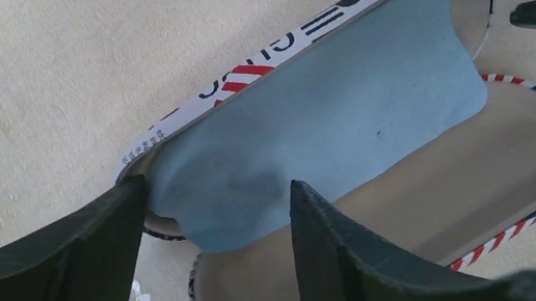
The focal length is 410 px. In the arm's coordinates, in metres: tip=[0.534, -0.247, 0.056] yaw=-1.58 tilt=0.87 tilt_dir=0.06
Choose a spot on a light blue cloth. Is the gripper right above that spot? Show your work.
Light blue cloth: pixel (391, 80)
Spot straight below the gripper: (216, 187)
Gap right in the picture ≈ 0.063 m
Gap up in the picture ≈ 0.040 m
Picture right, in the arm's axes = (cos(yaw), sin(yaw)) = (cos(-1.58), sin(-1.58)) = (-0.009, -1.000)
Picture up, in the arm's axes = (-sin(yaw), cos(yaw)) = (1.000, -0.009)
Move = gap right × picture right + gap up × picture up = 0.063 × (-0.009, -1.000) + 0.040 × (1.000, -0.009) = (0.039, -0.063) m
Goal = tip + move = (0.534, -0.247) + (0.039, -0.063) = (0.573, -0.310) m
Distance to move = √(0.039² + (-0.063)²) = 0.074 m
Lined up (within 0.02 m)? 0.074 ≥ 0.02, so no
